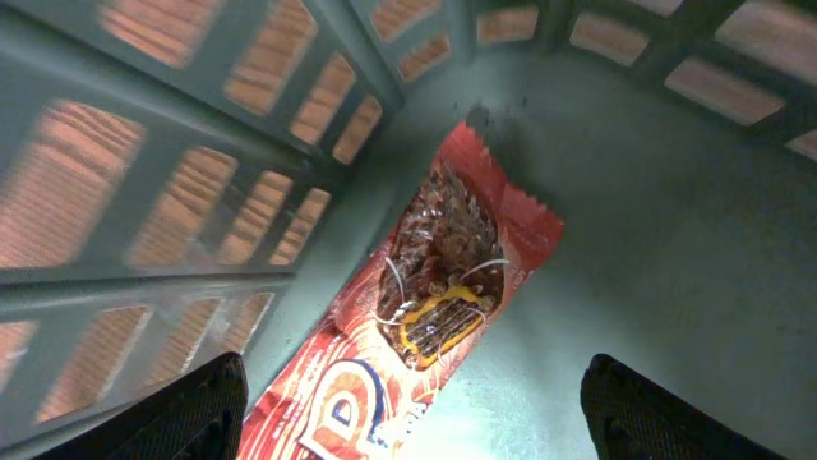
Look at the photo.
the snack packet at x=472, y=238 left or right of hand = Right
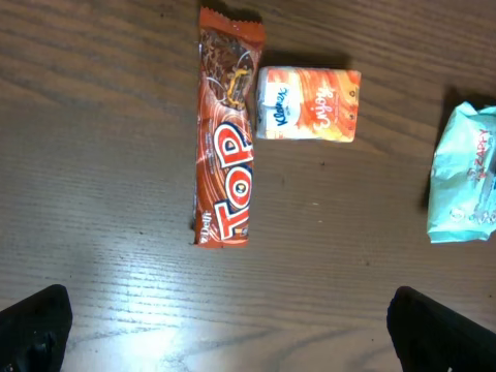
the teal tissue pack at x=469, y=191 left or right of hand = Right
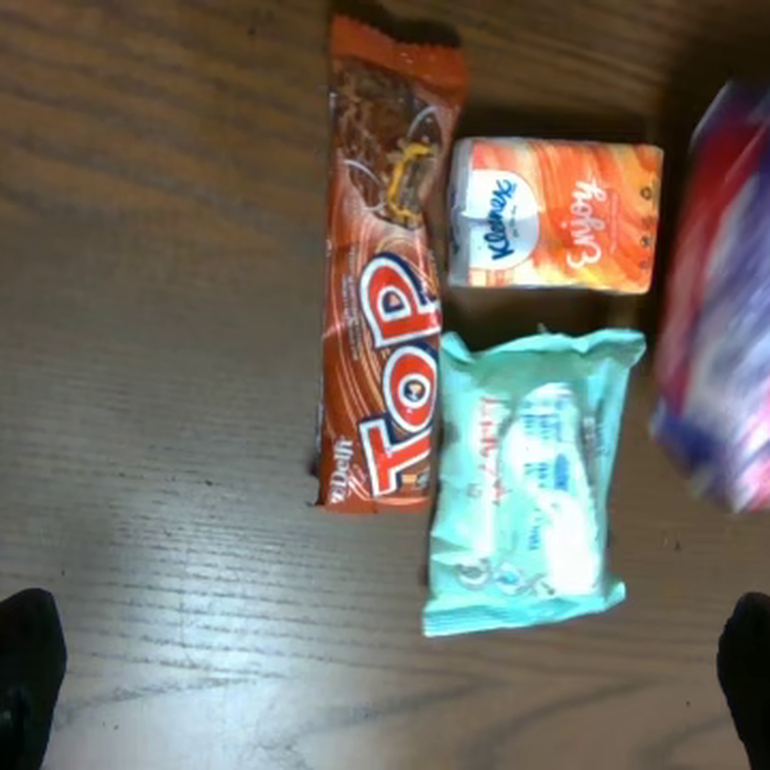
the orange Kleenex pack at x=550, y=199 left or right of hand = Right
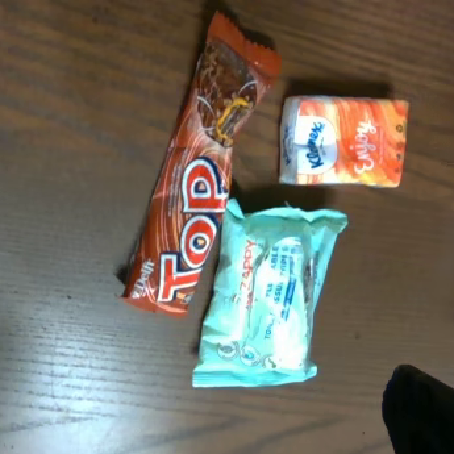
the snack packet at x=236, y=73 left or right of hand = Right
